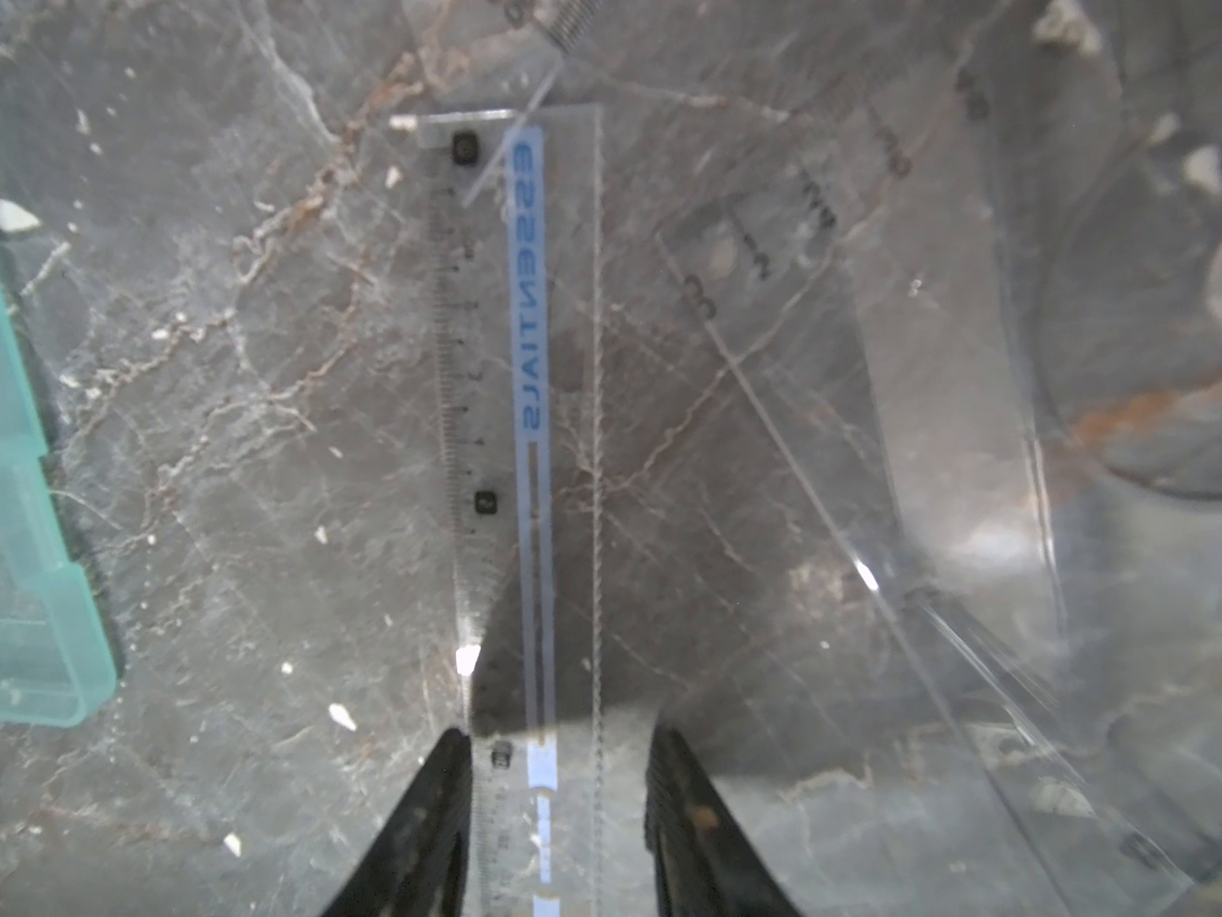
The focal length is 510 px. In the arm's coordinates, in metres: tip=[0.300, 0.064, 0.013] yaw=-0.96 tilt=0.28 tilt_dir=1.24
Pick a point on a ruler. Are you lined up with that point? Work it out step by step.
Ruler: pixel (510, 246)
Where the gripper would land: (573, 737)
Error right in the picture ≈ -0.010 m
Error up in the picture ≈ 0.083 m
Picture right, in the arm's axes = (cos(yaw), sin(yaw)) = (cos(-0.96), sin(-0.96)) = (0.574, -0.819)
Picture up, in the arm's axes = (-sin(yaw), cos(yaw)) = (0.819, 0.574)
Move = error right * picture right + error up * picture up = -0.010 * (0.574, -0.819) + 0.083 * (0.819, 0.574) = (0.062, 0.056) m
Goal = tip + move = (0.300, 0.064) + (0.062, 0.056) = (0.362, 0.120) m
Distance to move = sqrt(0.062^2 + 0.056^2) = 0.084 m
Lined up (within 0.02 m)? 0.084 >= 0.02, so no
